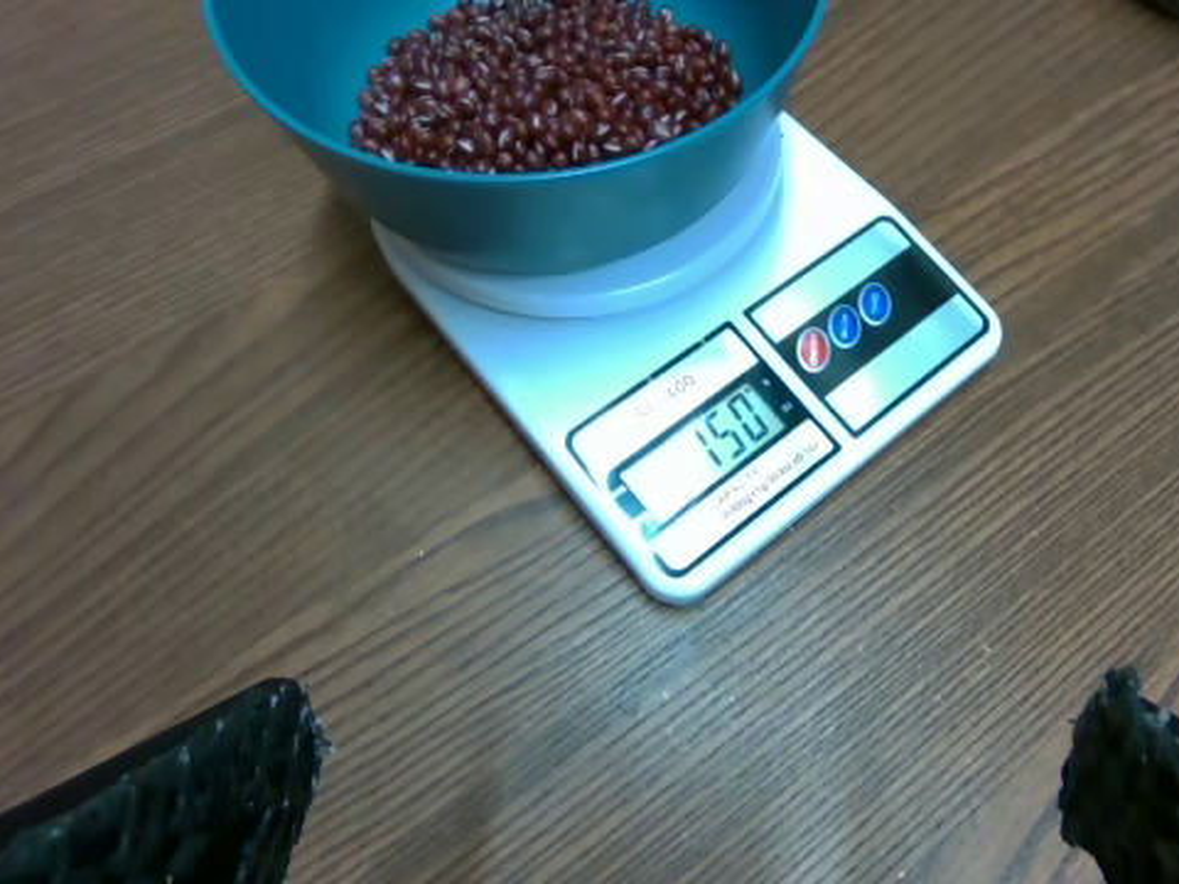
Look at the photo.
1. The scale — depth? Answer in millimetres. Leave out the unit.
254
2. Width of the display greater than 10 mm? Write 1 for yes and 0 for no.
1
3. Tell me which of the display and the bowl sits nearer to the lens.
bowl
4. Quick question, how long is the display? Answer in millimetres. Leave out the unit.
50
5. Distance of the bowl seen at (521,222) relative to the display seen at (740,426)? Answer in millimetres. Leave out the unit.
91
